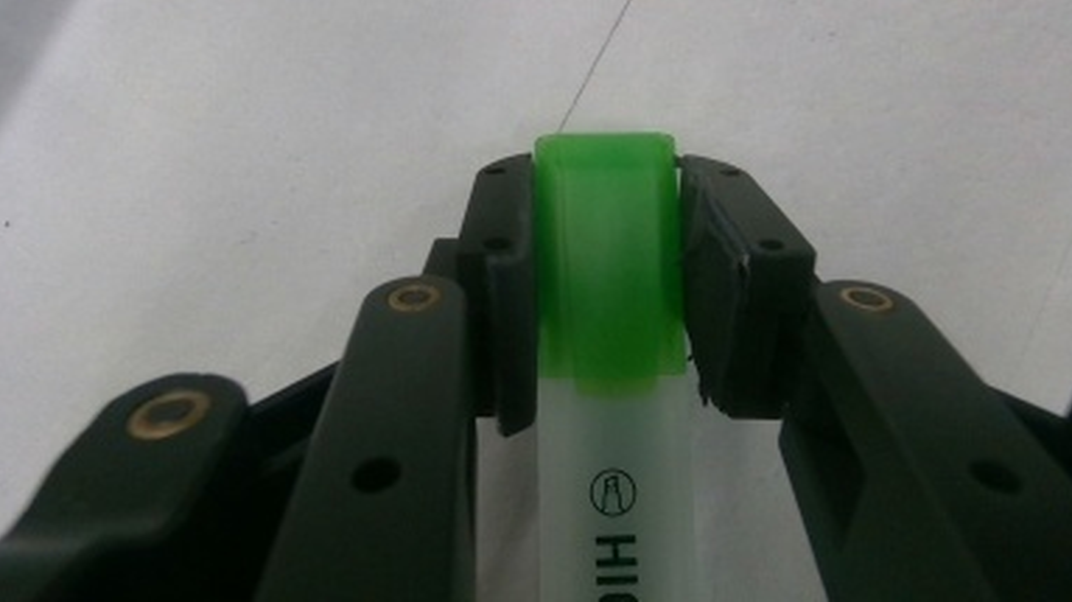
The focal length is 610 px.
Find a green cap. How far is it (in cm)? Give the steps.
Position in the image: (608, 225)
Opposite edges: (603, 136), (614, 393)
Size in pixels = sqrt((614 - 603)^2 + (393 - 136)^2) = 257 px
Physical size ≈ 3.9 cm
Depth = focal length * physical size / size in pixels = 610 * 3.9 / 257 = 9.3 cm
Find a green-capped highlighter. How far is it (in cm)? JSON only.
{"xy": [611, 413], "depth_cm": 8.7}
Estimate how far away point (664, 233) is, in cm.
9.2
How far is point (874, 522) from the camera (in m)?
0.06
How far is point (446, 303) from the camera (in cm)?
7.5
